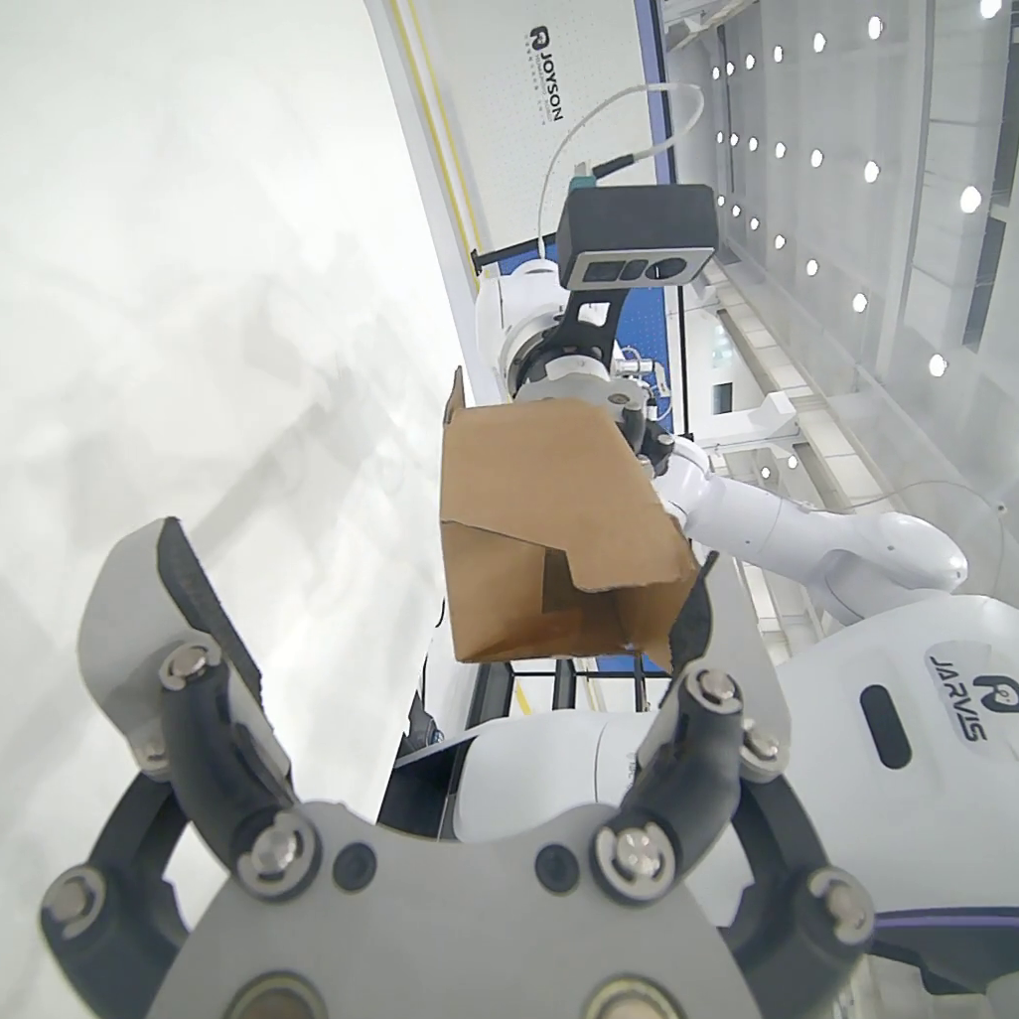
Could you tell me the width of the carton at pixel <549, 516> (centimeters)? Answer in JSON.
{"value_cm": 8.4}

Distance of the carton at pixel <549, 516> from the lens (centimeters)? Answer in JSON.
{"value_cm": 16.7}

